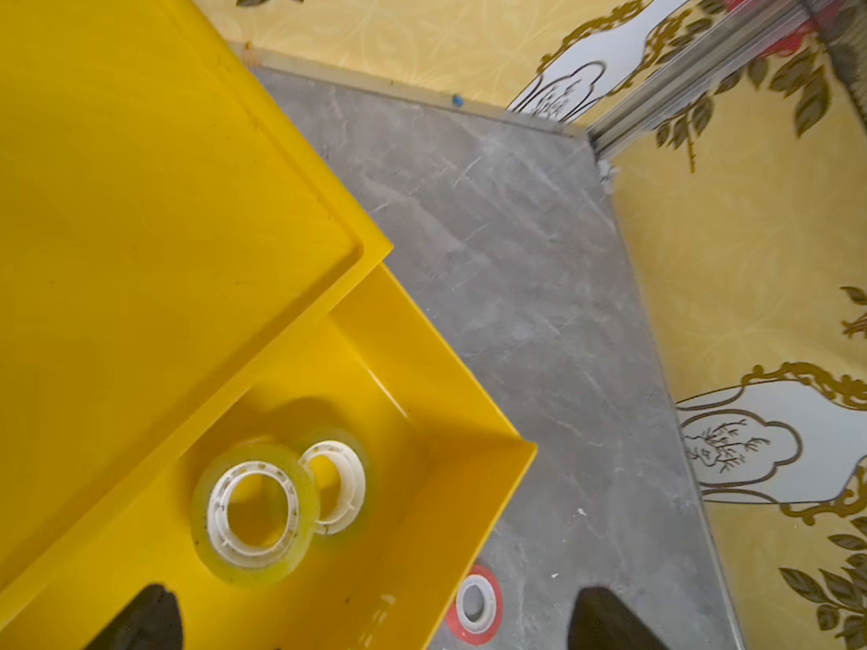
The yellowish tape roll at (257, 491): how wide, in metres?
0.048
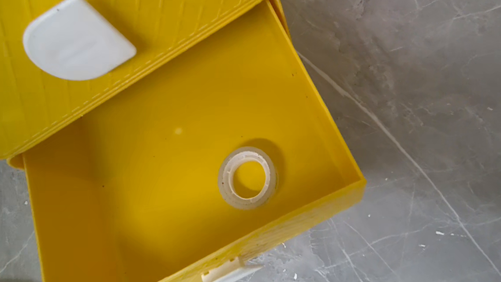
The tape roll at (246, 154): how wide, in metres?
0.041
